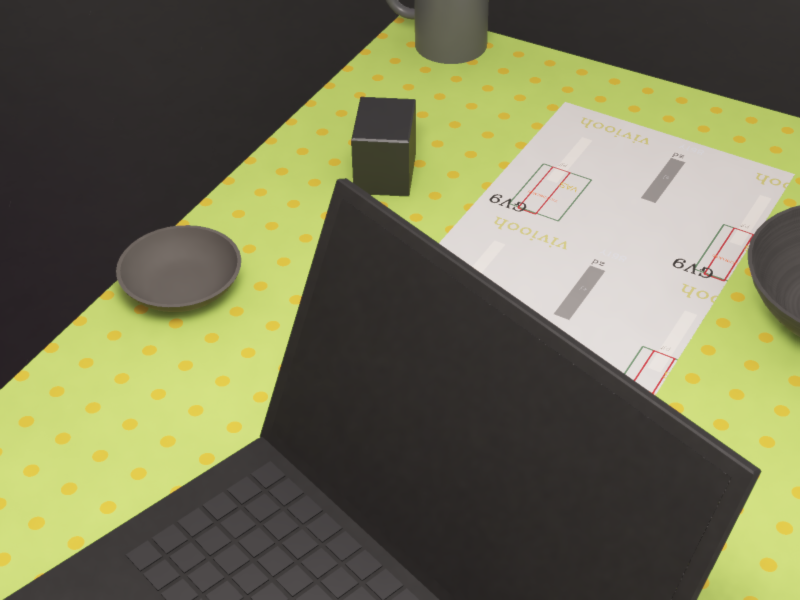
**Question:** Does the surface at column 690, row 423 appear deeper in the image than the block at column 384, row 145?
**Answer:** no

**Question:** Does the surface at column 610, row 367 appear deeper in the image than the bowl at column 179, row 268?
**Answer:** no

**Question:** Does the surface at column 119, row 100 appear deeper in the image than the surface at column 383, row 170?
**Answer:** yes

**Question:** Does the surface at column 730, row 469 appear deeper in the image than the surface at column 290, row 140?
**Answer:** no

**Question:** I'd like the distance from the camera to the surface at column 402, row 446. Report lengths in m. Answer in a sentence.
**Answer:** Its depth is about 0.795 m.

